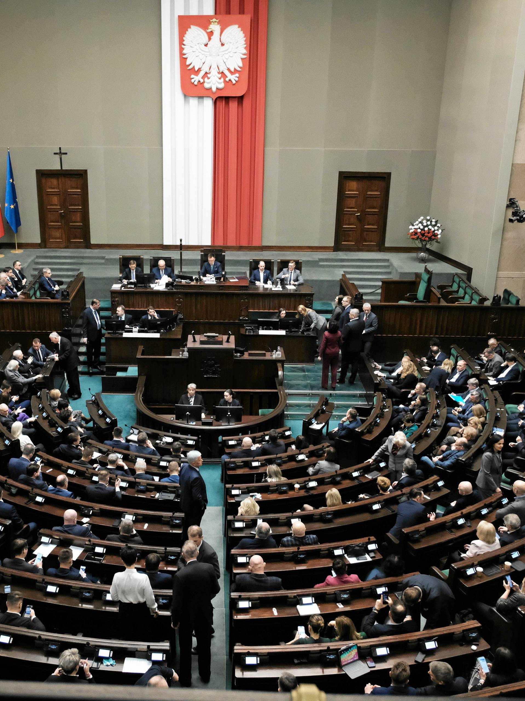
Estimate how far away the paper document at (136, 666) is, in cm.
517.6
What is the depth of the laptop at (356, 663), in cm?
511.7
